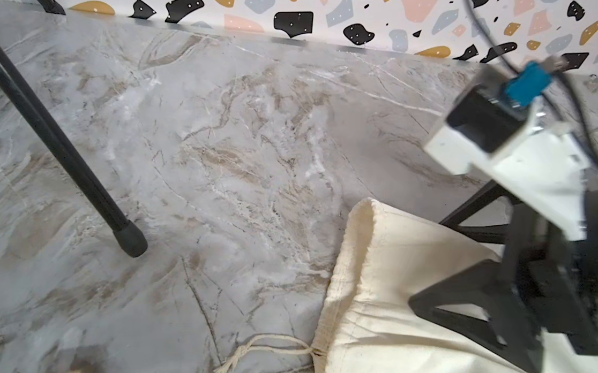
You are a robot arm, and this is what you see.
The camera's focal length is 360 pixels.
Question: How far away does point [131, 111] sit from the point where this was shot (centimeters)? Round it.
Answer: ~34 cm

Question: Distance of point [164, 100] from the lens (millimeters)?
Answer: ~365 mm

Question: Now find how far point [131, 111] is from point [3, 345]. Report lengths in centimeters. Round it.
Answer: ~21 cm

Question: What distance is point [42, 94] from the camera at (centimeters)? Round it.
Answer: ~33 cm

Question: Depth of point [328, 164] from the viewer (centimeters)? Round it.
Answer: ~38 cm

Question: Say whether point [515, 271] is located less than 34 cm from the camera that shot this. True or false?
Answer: true

